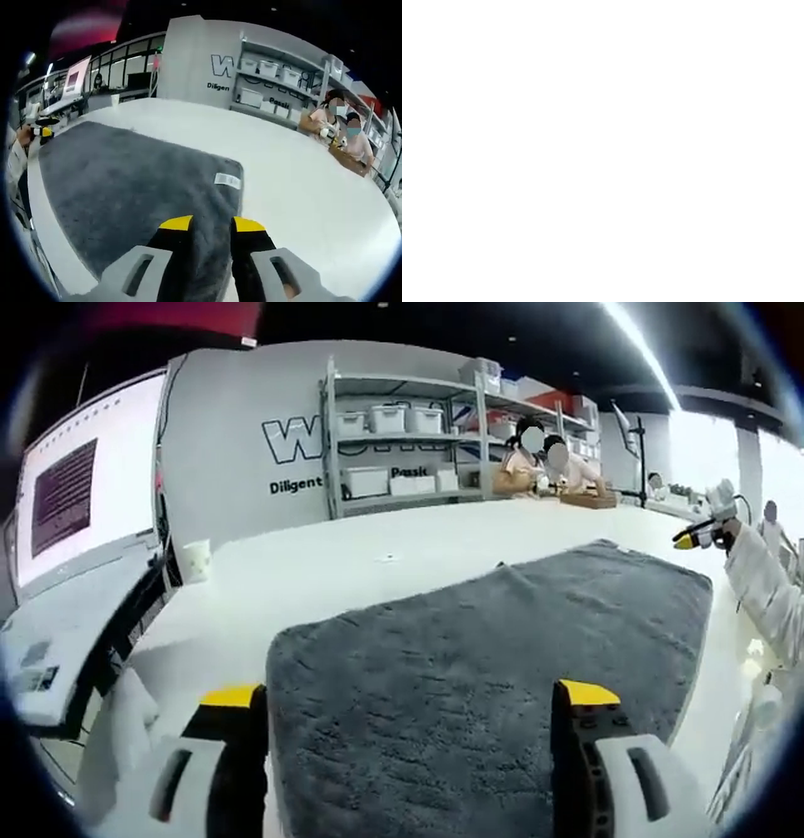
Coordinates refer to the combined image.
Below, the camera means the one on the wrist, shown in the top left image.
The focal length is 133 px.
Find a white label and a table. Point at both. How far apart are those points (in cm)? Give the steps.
White label: pixel (227, 180), depth ≈ 25.8 cm
Table: pixel (308, 170), depth ≈ 37.0 cm
Difference in the image plane ≈ 31.3 cm
Depth difference = 37.0 - 25.8 = 11.2 cm
Straight-line distance = sqrt(difference in the image plane^2 + depth difference^2) = sqrt(31.3^2 + 11.2^2) = 33.2 cm
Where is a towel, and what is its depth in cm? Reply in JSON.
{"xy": [125, 182], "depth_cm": 20.7}
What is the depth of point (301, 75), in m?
1.802
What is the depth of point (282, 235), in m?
0.162
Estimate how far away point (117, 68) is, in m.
3.170
